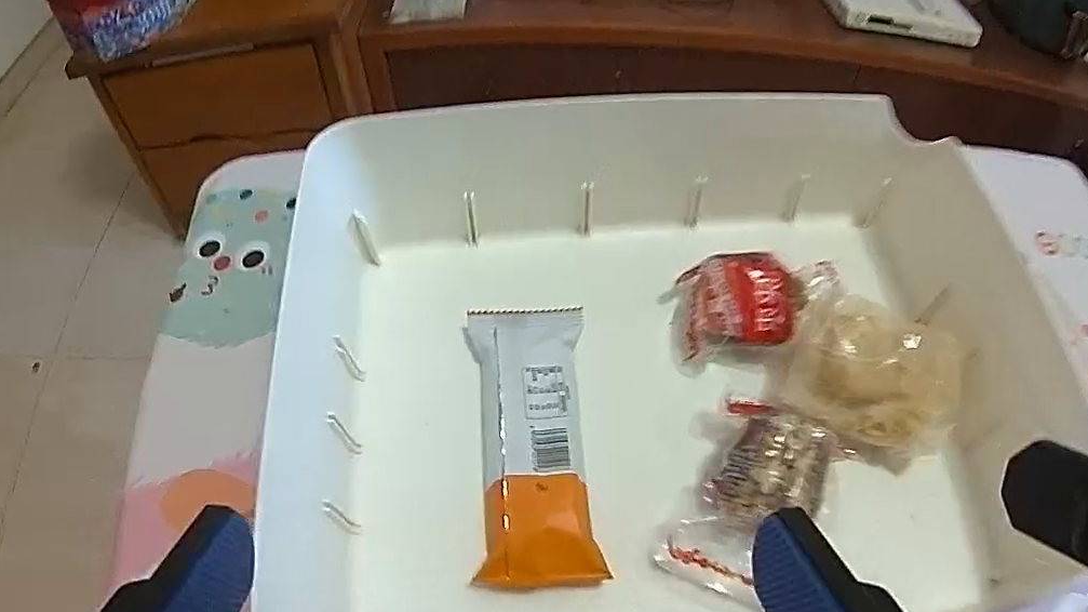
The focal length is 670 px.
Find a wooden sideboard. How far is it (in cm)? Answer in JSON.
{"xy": [608, 35], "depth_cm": 98.5}
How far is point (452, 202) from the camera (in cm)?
32.6
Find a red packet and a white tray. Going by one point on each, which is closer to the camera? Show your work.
Red packet: at (749, 300), depth ≈ 28.7 cm
White tray: at (306, 359), depth ≈ 24.5 cm
Compare the depths: 24.5 < 28.7
Closer to the camera: white tray
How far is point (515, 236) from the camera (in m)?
0.346
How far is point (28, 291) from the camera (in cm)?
124.6
